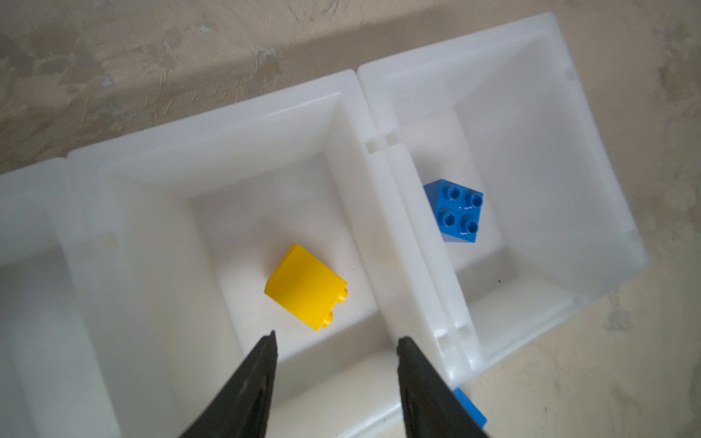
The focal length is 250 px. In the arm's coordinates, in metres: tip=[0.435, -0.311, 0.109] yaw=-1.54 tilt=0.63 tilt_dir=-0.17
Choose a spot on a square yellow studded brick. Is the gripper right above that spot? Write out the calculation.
Square yellow studded brick: pixel (305, 288)
Going straight down, the gripper lands at: (324, 319)
Error right in the image ≈ -0.011 m
Error up in the image ≈ 0.017 m
Image right, in the arm's axes = (cos(yaw), sin(yaw)) = (cos(-1.54), sin(-1.54)) = (0.031, -1.000)
Image up, in the arm's axes = (-sin(yaw), cos(yaw)) = (1.000, 0.031)
Move = error right * image right + error up * image up = -0.011 * (0.031, -1.000) + 0.017 * (1.000, 0.031) = (0.017, 0.012) m
New position = tip + move = (0.435, -0.311) + (0.017, 0.012) = (0.452, -0.299) m
Distance to move = sqrt(0.017^2 + 0.012^2) = 0.021 m
Lined up (within 0.02 m)? 0.021 >= 0.02, so no
